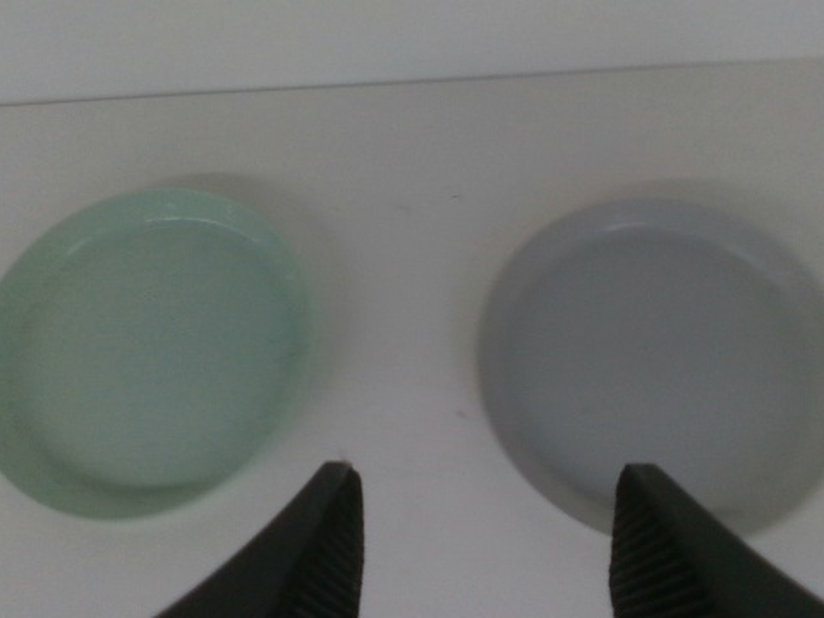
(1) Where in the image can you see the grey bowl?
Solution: <661, 361>
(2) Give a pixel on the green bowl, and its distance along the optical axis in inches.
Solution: <138, 351>, 17.0 inches
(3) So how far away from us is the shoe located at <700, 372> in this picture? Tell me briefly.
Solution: I don't see any shoe in this image.
